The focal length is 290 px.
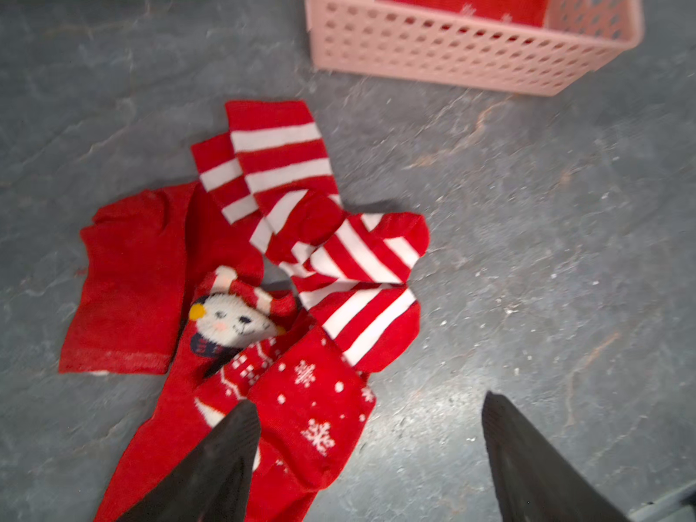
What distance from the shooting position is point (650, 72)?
332mm

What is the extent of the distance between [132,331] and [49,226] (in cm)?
10.6

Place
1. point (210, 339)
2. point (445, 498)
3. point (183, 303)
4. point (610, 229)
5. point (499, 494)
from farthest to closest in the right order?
point (610, 229) > point (445, 498) > point (183, 303) > point (210, 339) > point (499, 494)

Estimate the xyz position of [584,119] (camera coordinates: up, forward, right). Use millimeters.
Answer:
(153, 314, 273)

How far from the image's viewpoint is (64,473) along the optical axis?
0.762ft

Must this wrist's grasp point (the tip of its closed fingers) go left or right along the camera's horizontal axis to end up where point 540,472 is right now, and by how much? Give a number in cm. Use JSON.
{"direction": "right", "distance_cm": 3.6}

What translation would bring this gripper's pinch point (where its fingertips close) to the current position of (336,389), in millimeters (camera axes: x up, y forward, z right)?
(-40, 123, -15)

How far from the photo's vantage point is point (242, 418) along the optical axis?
90 mm

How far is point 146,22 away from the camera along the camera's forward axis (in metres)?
0.26

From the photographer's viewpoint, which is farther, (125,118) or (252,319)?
(125,118)

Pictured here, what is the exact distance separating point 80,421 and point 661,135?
25.36 inches

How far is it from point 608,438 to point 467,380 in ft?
0.55

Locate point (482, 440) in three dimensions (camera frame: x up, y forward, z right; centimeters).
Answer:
(-15.8, 27.0, 12.7)

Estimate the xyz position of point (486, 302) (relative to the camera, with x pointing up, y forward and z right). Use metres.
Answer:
(-0.038, 0.281, 0.138)

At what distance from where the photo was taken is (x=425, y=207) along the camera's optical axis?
0.28m

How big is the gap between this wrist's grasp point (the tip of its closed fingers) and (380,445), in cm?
19.4

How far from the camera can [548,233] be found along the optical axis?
0.30 meters

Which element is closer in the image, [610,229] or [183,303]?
[183,303]

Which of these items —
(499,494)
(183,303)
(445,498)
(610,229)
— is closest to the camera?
(499,494)

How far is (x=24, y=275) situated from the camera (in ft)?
0.78

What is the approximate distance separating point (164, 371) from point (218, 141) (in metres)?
0.17

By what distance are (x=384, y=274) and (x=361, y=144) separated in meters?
0.12

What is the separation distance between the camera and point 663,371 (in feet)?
0.98

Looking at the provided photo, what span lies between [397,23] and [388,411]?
29.8 cm

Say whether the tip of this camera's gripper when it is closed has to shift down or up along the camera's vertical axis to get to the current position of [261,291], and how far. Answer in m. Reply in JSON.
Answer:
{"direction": "up", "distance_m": 0.026}

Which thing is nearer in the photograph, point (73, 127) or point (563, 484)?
point (563, 484)

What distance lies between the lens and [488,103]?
0.30m
